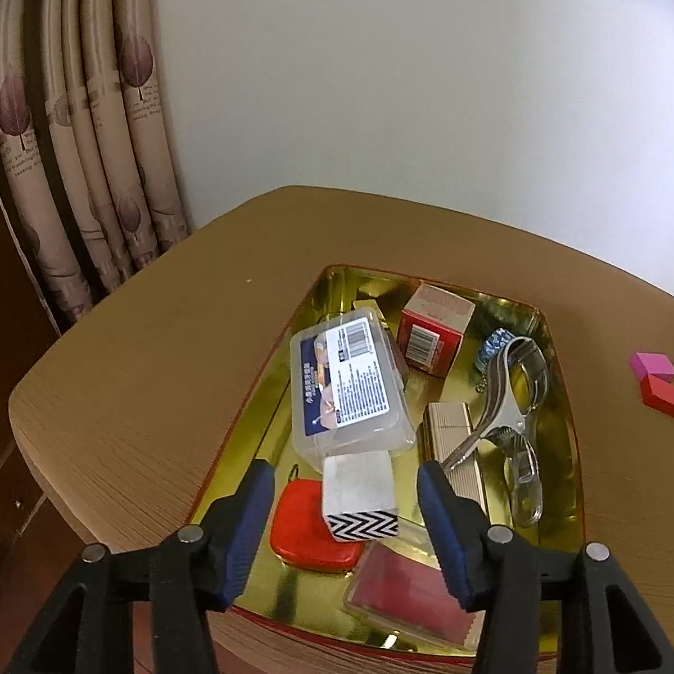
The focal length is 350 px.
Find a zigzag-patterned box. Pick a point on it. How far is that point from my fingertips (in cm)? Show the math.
Where the fingertips would meet: pixel (347, 459), depth ≈ 13.1 cm
Zigzag-patterned box: pixel (360, 495), depth ≈ 13.3 cm
Ahead = object depth - fingertip depth = 13.3 - 13.1 = 0.2 cm
Right of the fingertips ≈ 0.5 cm
Down from the fingertips ≈ 1.6 cm
Total distance = sqrt(ahead^2 + right^2 + down^2) = sqrt(0.2^2 + 0.5^2 + 1.6^2) = 1.7 cm
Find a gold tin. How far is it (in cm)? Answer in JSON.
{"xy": [559, 430], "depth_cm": 17.7}
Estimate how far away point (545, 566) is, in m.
0.065
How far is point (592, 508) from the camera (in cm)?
19.2
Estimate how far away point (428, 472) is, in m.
0.103
